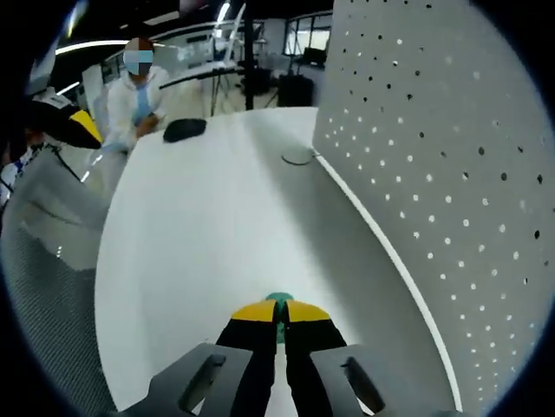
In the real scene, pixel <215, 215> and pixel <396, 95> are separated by 23.2 cm, point to point.
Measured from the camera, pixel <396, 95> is 11.7 cm away.
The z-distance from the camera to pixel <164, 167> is 26.2 cm.
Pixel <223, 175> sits 25.2 cm from the camera.
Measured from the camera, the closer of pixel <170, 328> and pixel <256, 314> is pixel <256, 314>.
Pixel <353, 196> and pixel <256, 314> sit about 20.6 cm from each other.
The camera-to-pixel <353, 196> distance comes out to 23.8 cm.
